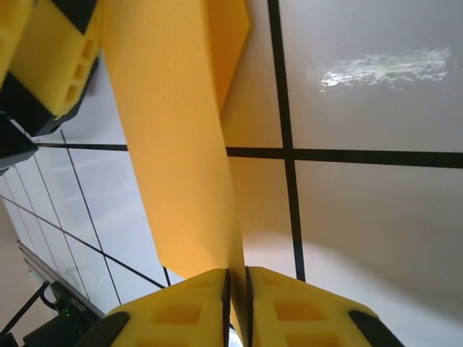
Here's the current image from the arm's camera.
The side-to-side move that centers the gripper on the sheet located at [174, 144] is 3 cm to the left.
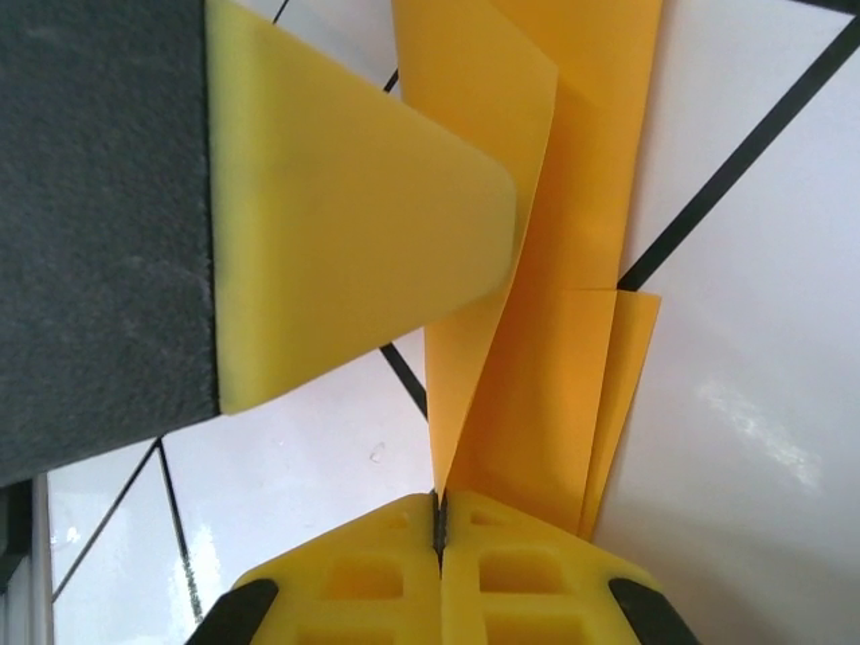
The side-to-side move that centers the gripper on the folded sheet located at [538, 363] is 2 cm to the right.
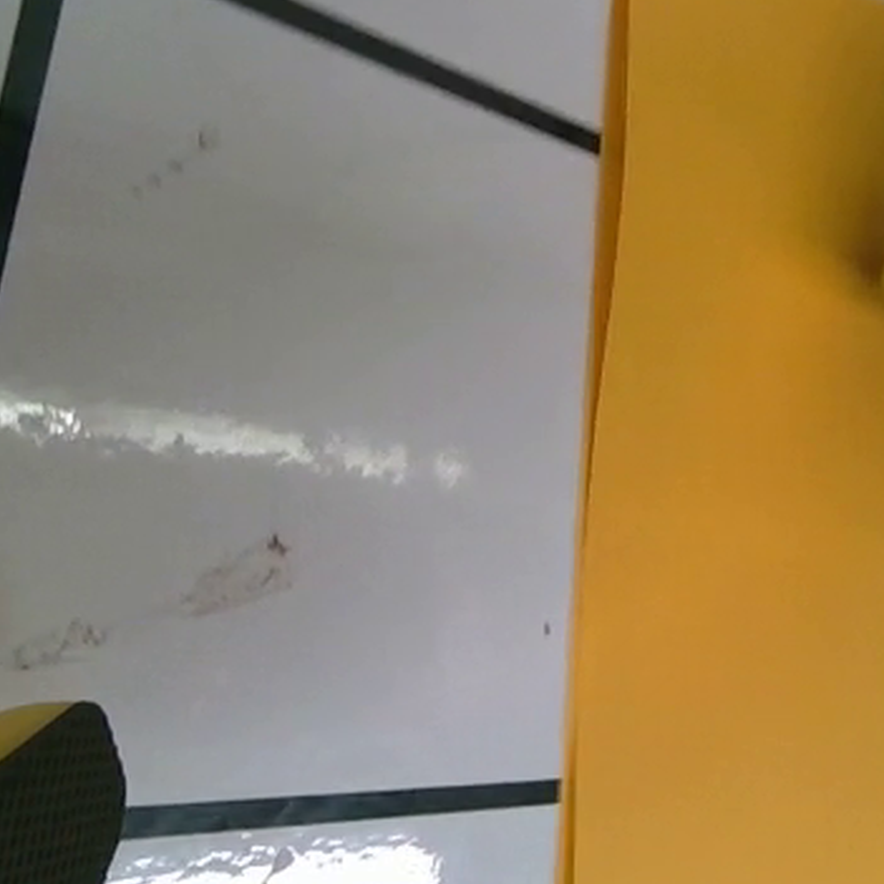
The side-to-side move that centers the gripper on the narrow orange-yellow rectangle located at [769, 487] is 4 cm to the right.
